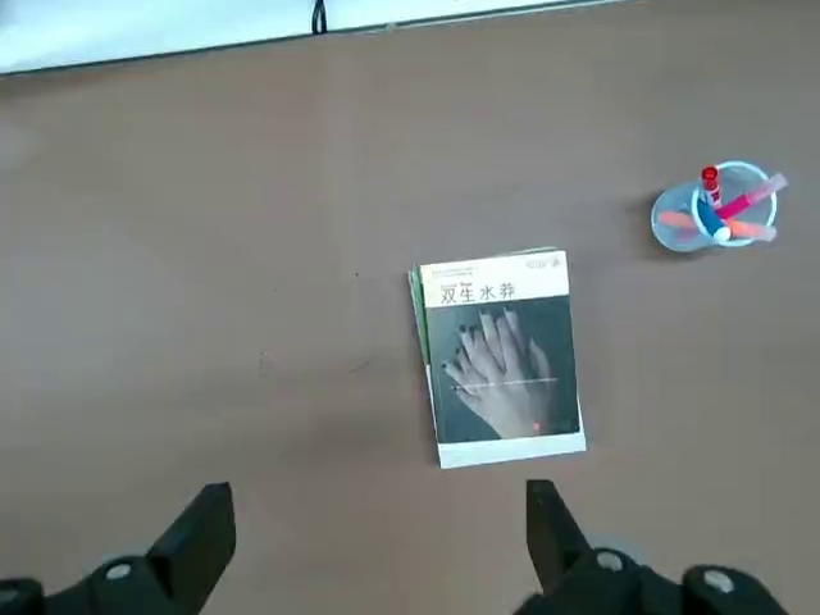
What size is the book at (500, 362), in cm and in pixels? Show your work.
Actual size ≈ 23.9 cm
Edge pixels: (486, 260), (514, 459)
Size in pixels = √((514 - 486)² + (459 - 260)²) = 201 px
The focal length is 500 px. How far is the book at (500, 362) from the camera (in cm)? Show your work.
Distance from the camera = focal length × actual size / size in pixels = 500 × 23.9 / 201 = 59.5 cm
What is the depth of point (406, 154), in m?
0.626
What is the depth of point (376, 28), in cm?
62.4
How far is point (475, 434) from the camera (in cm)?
58.1
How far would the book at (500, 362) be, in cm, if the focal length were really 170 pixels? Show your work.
Distance from the camera = focal length × actual size / size in pixels = 170 × 23.9 / 201 = 20.2 cm
